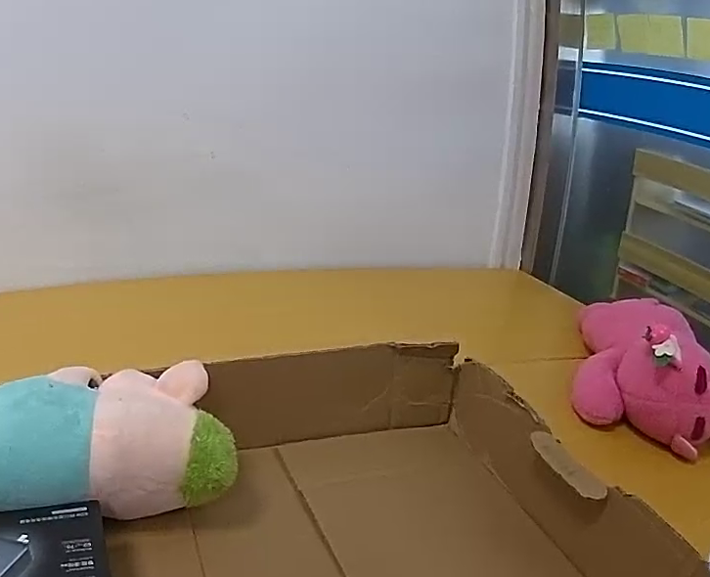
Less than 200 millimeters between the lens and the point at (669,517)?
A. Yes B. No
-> B
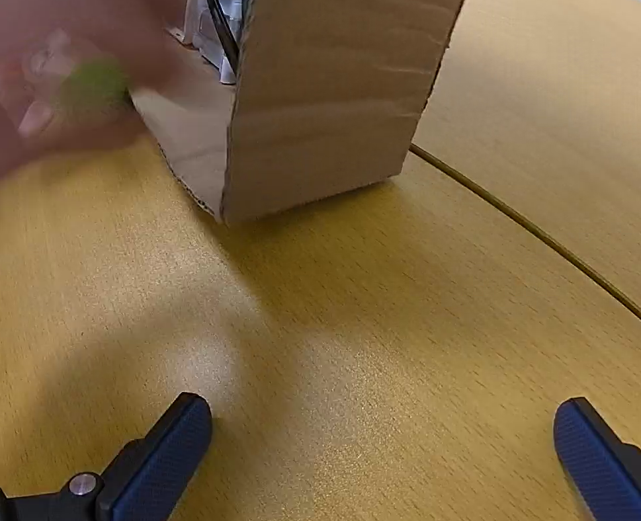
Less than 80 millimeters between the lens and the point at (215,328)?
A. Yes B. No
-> B
